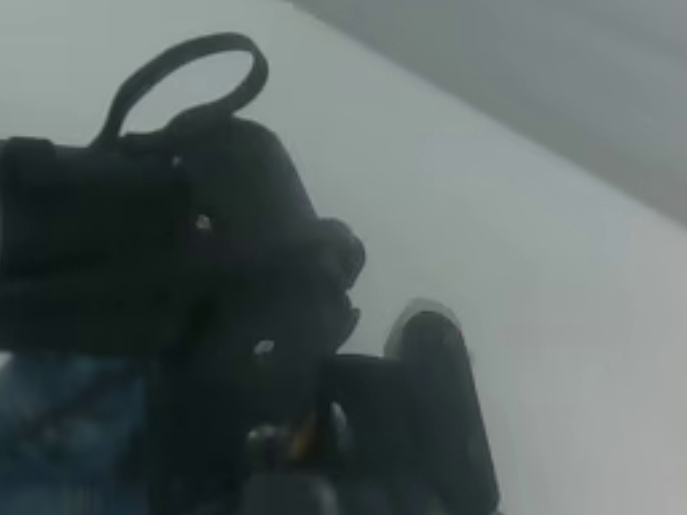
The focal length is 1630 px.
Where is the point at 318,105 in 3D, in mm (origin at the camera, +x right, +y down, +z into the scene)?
(-13, -82, 880)

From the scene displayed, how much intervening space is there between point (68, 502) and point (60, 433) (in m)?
0.032

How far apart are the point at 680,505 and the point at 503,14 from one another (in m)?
0.297

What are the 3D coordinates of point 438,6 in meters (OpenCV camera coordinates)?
(0.055, -0.145, 0.944)

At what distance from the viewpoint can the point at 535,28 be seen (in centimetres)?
90.8

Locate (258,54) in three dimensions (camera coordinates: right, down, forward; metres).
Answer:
(-0.046, -0.111, 0.893)

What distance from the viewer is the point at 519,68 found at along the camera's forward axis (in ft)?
3.085

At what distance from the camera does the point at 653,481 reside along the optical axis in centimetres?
76.4

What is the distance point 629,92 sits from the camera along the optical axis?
901mm

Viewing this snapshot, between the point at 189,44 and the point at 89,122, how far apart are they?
7.6 cm

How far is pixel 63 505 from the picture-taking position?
69.5 cm

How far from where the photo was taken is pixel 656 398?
0.787 metres

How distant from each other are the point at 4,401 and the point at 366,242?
0.694 feet

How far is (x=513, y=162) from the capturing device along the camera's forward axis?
863 mm

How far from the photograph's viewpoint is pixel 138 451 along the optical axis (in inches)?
27.98

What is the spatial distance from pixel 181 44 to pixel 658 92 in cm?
25.6

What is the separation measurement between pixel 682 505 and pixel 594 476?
3.9 cm

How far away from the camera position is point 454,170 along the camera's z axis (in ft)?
2.818
